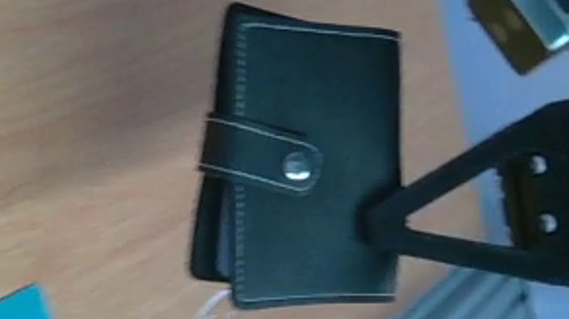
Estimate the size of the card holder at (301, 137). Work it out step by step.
True size ≈ 10.4 cm
Edge pixels: (289, 305), (317, 24)
Size in the image = √((317 − 289)² + (305 − 24)²) = 282 px
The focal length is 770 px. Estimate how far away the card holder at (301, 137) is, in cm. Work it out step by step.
Distance from the camera = focal length × true size / size in the image = 770 × 10.4 / 282 = 28.4 cm
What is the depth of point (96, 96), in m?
0.36
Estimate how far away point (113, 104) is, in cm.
37.2
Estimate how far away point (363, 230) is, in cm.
29.2
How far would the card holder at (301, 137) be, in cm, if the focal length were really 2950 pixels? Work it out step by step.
Distance from the camera = focal length × true size / size in the image = 2950 × 10.4 / 282 = 108.8 cm
